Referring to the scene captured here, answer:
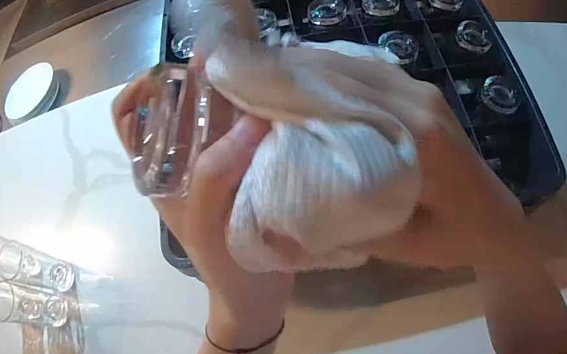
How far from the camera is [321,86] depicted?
4.79 inches

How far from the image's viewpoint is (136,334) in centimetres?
53.9

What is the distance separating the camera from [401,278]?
1.568ft

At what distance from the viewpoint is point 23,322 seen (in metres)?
0.58

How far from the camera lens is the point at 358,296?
19.58 inches

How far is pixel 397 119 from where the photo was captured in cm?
12.5

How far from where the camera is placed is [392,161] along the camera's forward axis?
0.12 m

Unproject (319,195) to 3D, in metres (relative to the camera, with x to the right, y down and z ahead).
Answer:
(0.010, 0.005, 0.112)

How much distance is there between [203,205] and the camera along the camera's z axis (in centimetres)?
13.6

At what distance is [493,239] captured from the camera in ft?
0.55
